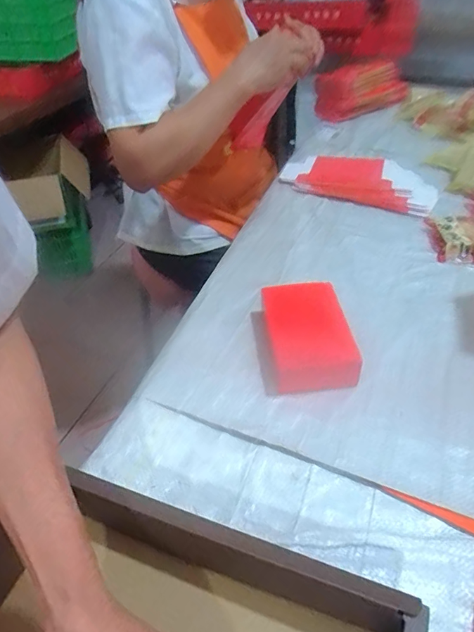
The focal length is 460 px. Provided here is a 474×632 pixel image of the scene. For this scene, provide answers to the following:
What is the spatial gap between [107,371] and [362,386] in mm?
1194

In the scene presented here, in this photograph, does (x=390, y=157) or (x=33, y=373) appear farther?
(x=390, y=157)

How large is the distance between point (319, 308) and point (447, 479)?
248 mm

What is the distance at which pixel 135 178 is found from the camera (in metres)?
0.78

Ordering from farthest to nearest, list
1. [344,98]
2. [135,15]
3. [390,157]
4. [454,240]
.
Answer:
[344,98] > [390,157] > [454,240] > [135,15]

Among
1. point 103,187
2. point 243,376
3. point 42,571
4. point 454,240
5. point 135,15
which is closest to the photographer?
point 42,571

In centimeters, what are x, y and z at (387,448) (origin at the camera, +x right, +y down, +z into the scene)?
(16.4, 14.4, 49.7)

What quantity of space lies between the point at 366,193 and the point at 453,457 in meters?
0.65

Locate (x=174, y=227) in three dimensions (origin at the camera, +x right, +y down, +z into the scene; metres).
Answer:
(-0.129, -0.183, 0.947)

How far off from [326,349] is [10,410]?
36.5 centimetres

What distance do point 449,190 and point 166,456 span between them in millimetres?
780

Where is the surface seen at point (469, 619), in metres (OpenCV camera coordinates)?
(0.191, 0.250, 0.376)

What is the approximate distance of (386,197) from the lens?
0.95 m

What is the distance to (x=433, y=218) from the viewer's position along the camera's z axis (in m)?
0.85

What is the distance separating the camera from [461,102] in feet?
3.71

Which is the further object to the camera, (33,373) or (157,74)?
(157,74)

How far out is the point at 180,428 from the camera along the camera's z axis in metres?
0.53

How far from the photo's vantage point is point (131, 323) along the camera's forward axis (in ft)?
5.31

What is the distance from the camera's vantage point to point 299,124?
79.29 inches

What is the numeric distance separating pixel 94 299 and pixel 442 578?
145.7 centimetres

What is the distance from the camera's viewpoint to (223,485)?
0.47 m

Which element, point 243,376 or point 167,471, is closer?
point 167,471

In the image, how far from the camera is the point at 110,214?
2.27 metres
